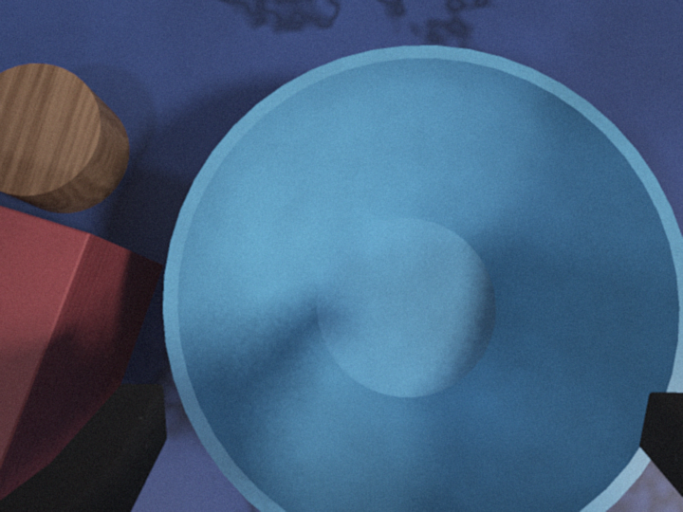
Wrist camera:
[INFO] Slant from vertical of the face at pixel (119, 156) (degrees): 0
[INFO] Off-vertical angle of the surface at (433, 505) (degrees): 28
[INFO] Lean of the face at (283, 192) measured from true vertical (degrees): 33
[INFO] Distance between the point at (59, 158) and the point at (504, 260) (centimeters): 15.0
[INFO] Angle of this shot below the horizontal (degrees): 81
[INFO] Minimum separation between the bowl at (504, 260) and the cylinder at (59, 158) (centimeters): 5.3
